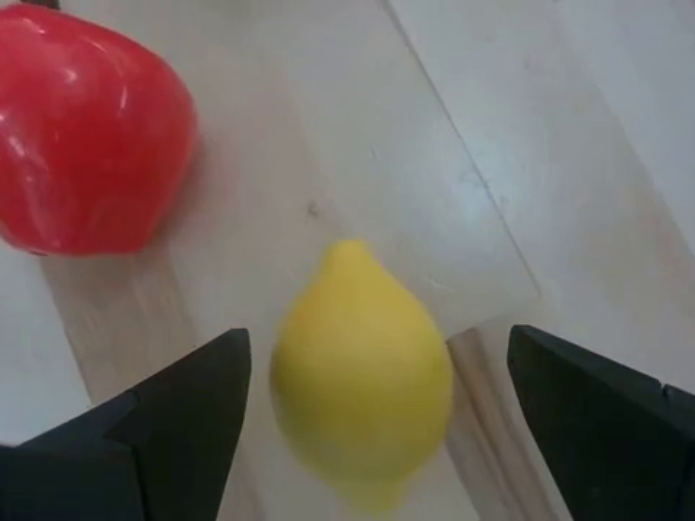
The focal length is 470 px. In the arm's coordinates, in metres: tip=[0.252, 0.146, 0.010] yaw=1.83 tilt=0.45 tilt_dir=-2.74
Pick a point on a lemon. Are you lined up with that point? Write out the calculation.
Lemon: pixel (362, 378)
Going straight down, the gripper lands at: (381, 342)
Offset right in the picture ≈ -0.004 m
Offset up in the picture ≈ -0.007 m
Picture right, in the arm's axes = (cos(yaw), sin(yaw)) = (cos(1.83), sin(1.83)) = (-0.256, 0.967)
Picture up, in the arm's axes = (-sin(yaw), cos(yaw)) = (-0.967, -0.256)
Move = offset right · picture right + offset up · picture up = -0.004 · (-0.256, 0.967) + (-0.007) · (-0.967, -0.256) = (0.008, -0.002) m
Target = tip + move = (0.252, 0.146) + (0.008, -0.002) = (0.260, 0.144) m
Distance to move = √(0.008² + (-0.002)²) = 0.008 m
Lined up (within 0.02 m)? 0.008 < 0.02, so yes
